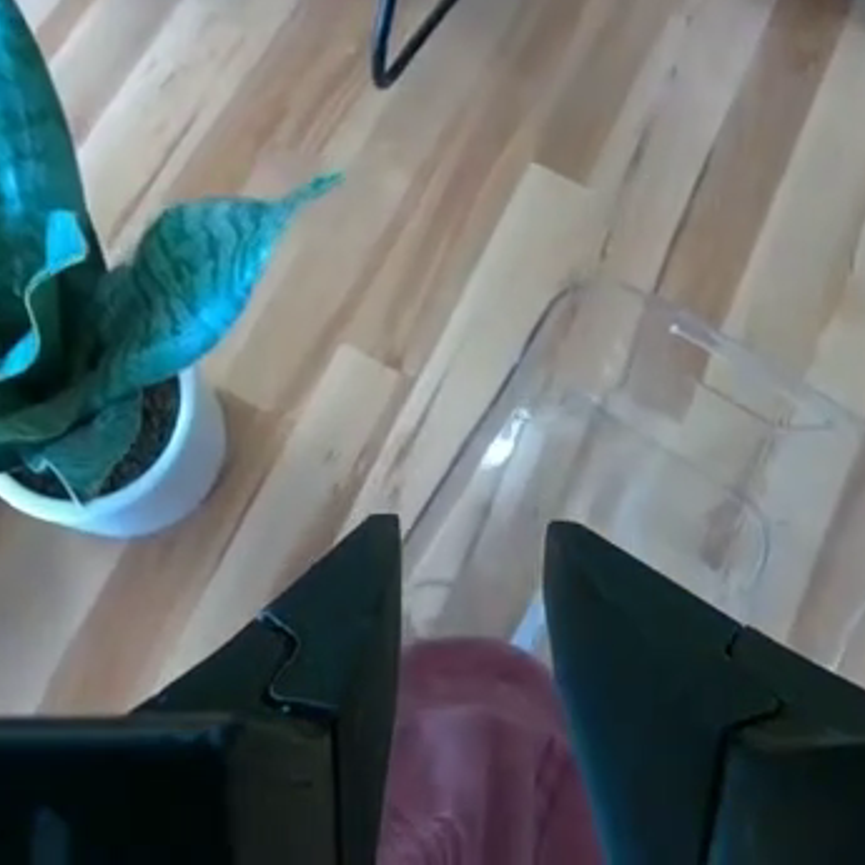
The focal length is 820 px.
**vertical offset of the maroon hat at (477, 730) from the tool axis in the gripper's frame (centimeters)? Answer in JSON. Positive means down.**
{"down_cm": 13.8}

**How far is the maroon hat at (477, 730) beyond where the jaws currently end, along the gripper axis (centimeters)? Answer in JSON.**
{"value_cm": 12.7}

